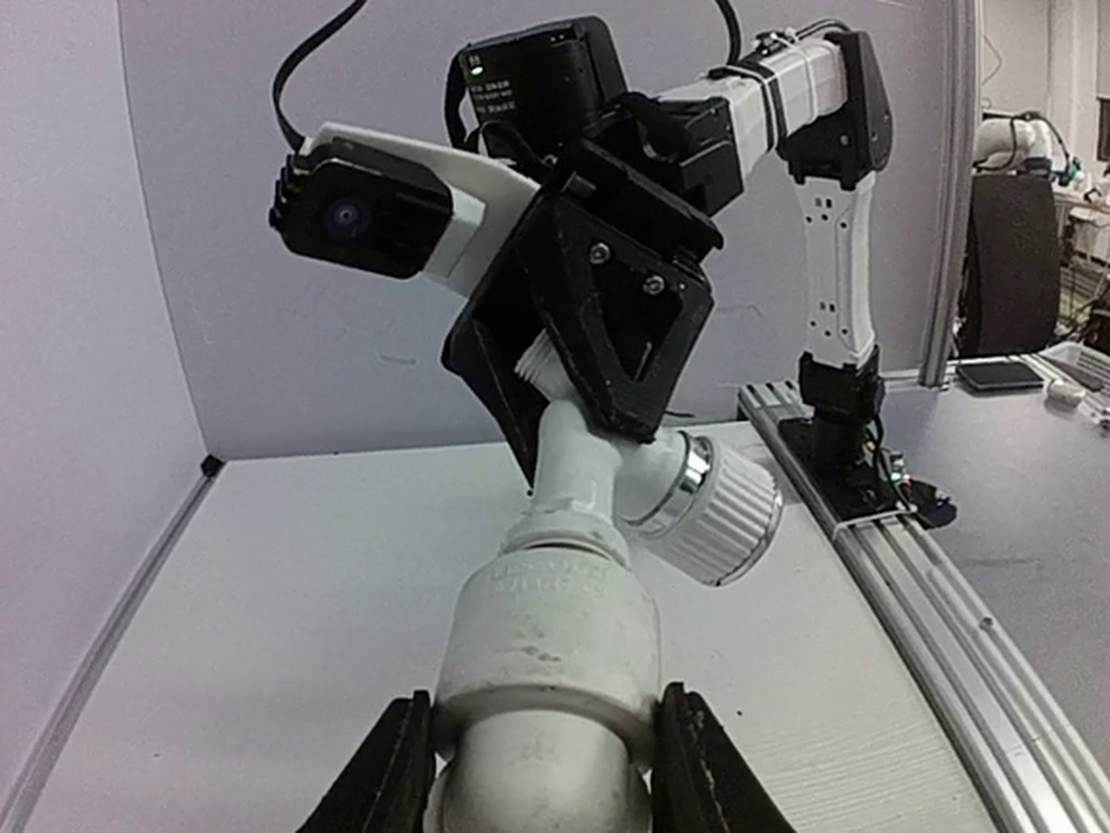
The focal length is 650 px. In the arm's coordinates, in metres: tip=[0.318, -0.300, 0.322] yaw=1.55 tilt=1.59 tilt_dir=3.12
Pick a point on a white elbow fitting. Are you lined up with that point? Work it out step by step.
White elbow fitting: pixel (540, 611)
Where the gripper would land if it went straight down: (552, 720)
Offset right in the image ≈ 0.000 m
Offset up in the image ≈ 0.009 m
Image right, in the arm's axes = (cos(yaw), sin(yaw)) = (cos(1.55), sin(1.55)) = (0.021, 1.000)
Image up, in the arm's axes = (-sin(yaw), cos(yaw)) = (-1.000, 0.021)
Move = offset right * image right + offset up * image up = 0.000 * (0.021, 1.000) + 0.009 * (-1.000, 0.021) = (-0.009, 0.000) m
Target = tip + move = (0.318, -0.300) + (-0.009, 0.000) = (0.309, -0.300) m
Length of the move = sqrt((-0.009)^2 + 0.000^2) = 0.009 m
Lined up (within 0.02 m)? 0.009 < 0.02, so yes
